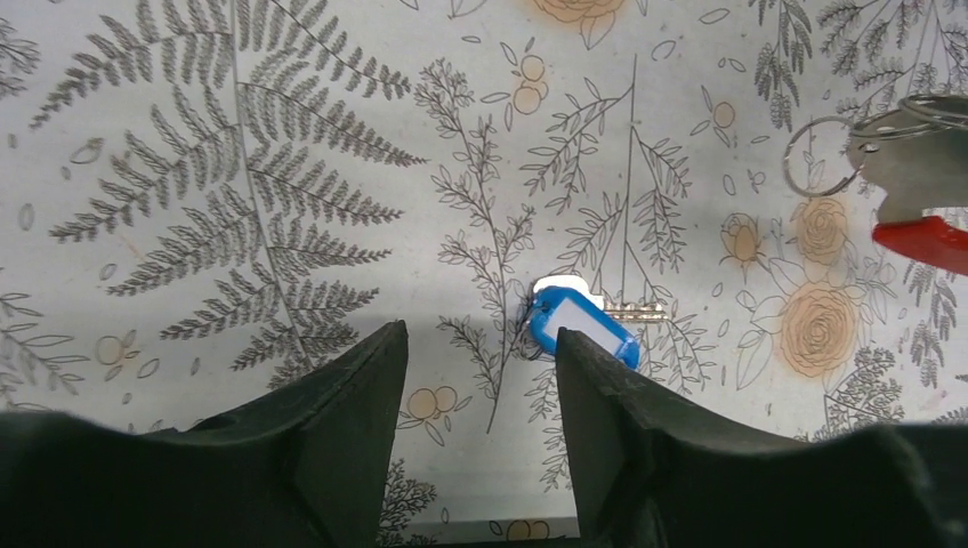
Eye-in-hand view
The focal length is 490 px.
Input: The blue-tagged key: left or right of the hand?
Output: Right.
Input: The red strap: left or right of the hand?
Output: Right.
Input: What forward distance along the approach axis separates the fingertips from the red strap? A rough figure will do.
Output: 0.03 m.
